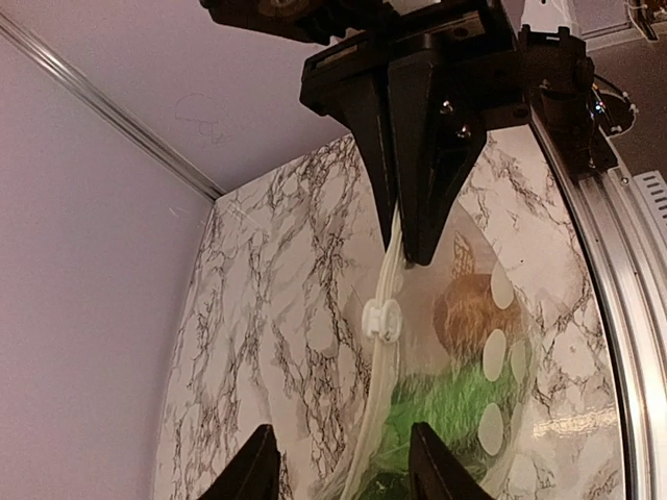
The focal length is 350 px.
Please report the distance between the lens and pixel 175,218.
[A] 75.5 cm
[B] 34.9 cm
[A] 75.5 cm
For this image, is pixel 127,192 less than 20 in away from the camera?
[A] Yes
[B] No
[B] No
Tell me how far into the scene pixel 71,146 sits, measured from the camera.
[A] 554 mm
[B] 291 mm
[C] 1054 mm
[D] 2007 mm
[A] 554 mm
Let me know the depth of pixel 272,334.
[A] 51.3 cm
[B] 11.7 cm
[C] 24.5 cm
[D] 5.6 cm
[A] 51.3 cm
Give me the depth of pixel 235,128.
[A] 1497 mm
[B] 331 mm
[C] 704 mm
[C] 704 mm
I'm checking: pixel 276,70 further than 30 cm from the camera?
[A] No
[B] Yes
[B] Yes
